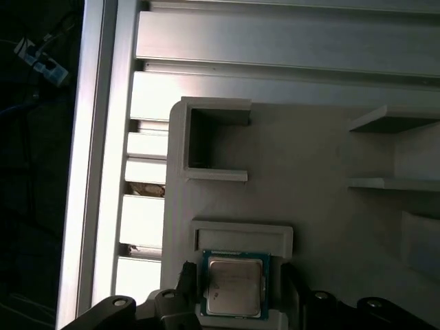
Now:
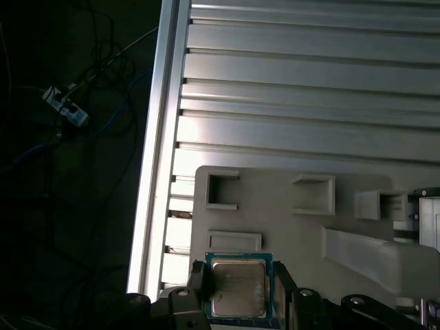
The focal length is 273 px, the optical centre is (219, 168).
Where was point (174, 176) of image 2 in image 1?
[135, 121]
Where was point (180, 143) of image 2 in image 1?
[144, 62]
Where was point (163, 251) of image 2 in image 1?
[117, 253]
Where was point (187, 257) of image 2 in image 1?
[157, 263]
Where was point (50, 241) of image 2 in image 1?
[34, 215]
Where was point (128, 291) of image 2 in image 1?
[57, 322]
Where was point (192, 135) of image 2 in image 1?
[165, 44]
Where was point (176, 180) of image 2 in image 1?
[138, 129]
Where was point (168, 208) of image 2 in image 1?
[124, 178]
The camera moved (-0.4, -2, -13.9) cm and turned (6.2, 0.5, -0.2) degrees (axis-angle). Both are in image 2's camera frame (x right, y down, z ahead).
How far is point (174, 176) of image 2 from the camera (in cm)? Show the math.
Same point in image 1: (135, 121)
Lens distortion: small
With the camera's turn undone = (135, 121) rotated by (-6.2, -0.5, 0.2) degrees = (134, 151)
Parallax in x = 134 - 174 = -40 px
Pixels from centre = 134 - 219 = -85 px
Depth = (focal length * move right - pixels from centre * move ahead) / parallax = (273 * (-0.4) - (-85) * (-13.9)) / (-40) = (-109.2 - 1181.5) / (-40) = -1290.7 / (-40) = 32.3 cm
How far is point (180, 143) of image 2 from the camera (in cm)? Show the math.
Same point in image 1: (144, 62)
Lens distortion: small
With the camera's turn undone = (144, 62) rotated by (-6.2, -0.5, 0.2) degrees = (144, 94)
Parallax in y = 94 - 143 = -49 px
Pixels from centre = 94 - 168 = -74 px
Depth = (focal length * move down - pixels from centre * move ahead) / parallax = (273 * (-2) - (-74) * (-13.9)) / (-49) = (-546 - 1028.6) / (-49) = -1574.6 / (-49) = 32.1 cm
